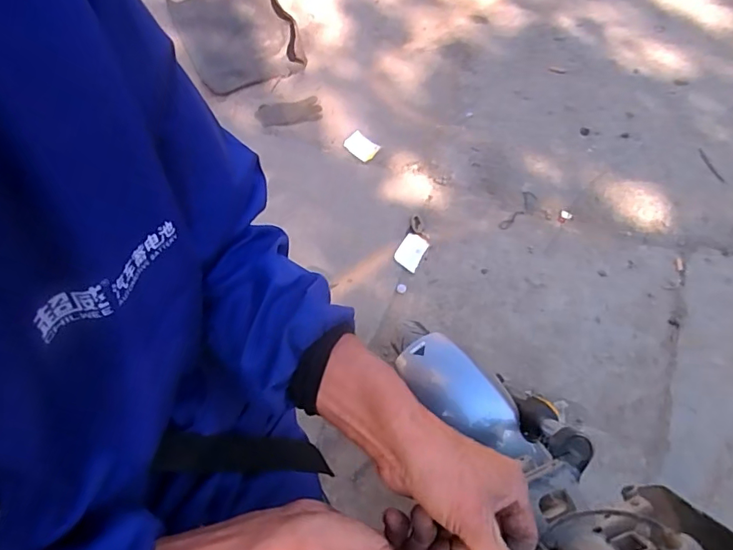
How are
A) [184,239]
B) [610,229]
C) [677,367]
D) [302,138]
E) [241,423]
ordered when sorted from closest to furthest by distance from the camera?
1. [184,239]
2. [241,423]
3. [677,367]
4. [610,229]
5. [302,138]

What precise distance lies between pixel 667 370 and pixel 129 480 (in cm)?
109.5

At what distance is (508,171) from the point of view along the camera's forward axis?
4.305 ft

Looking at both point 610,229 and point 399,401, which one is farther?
point 610,229

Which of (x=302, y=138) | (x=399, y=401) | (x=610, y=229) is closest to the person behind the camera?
(x=399, y=401)

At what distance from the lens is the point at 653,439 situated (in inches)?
39.22

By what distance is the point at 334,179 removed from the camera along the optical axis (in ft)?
4.256

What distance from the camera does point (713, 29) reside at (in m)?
1.537

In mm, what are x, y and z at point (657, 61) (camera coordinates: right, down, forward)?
(839, -616, 1467)

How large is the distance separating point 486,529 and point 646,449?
81.3cm

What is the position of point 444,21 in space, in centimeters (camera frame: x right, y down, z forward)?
(24.4, -79.8, 157.0)

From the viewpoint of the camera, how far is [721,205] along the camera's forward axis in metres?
1.234

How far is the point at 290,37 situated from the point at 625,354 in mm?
1229

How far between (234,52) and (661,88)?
48.99 inches

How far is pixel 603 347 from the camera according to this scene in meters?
1.109

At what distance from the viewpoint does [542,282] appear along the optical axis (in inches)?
46.62

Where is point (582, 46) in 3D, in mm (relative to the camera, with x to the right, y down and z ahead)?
(644, -683, 1508)

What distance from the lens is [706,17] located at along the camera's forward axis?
5.101ft

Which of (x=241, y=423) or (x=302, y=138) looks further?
(x=302, y=138)

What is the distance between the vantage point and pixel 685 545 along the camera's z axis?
1.243 ft

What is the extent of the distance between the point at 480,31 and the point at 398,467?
1520mm

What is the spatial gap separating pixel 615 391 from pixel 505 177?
1.895 ft
